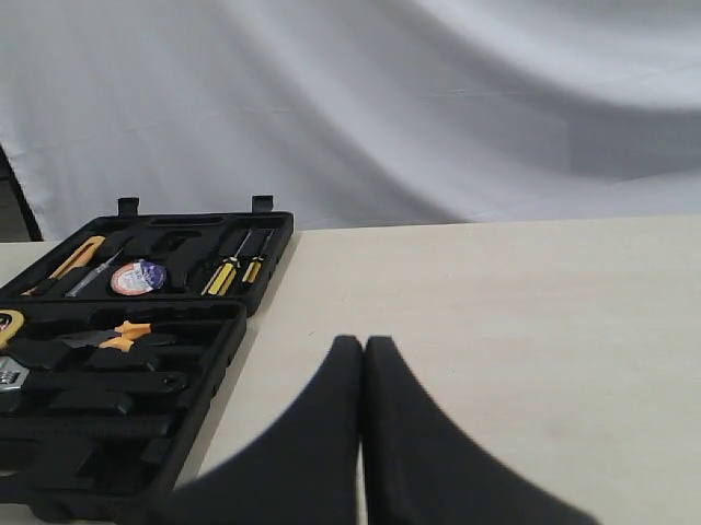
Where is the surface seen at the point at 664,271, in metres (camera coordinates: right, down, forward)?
(0.318, 0.032, 0.552)

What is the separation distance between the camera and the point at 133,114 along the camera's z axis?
32.09 inches

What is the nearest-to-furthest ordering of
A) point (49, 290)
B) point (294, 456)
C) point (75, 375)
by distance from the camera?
point (294, 456)
point (75, 375)
point (49, 290)

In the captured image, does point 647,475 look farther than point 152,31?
No

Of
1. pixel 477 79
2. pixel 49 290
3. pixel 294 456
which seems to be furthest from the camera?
pixel 477 79

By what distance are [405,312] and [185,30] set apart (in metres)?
0.506

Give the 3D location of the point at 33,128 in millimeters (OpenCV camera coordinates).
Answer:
(-489, -173, 841)

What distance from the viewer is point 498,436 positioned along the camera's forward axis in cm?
37.8

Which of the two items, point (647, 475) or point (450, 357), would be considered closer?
point (647, 475)

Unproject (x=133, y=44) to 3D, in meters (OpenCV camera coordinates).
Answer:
(-0.305, -0.276, 0.766)

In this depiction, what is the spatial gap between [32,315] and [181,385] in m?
0.204

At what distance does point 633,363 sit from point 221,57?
0.630 m

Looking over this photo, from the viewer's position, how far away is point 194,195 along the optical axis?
0.868m

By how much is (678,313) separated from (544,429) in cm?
20.2

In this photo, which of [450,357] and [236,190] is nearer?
[450,357]

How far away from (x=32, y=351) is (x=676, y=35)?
813mm

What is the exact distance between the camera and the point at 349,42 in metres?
0.727

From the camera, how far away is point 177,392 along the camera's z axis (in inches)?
16.18

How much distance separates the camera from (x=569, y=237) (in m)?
0.643

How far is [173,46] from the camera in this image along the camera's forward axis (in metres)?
0.760

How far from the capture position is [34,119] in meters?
0.834

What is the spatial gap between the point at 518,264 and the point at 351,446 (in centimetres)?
55.3

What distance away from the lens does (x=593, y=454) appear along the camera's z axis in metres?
0.358
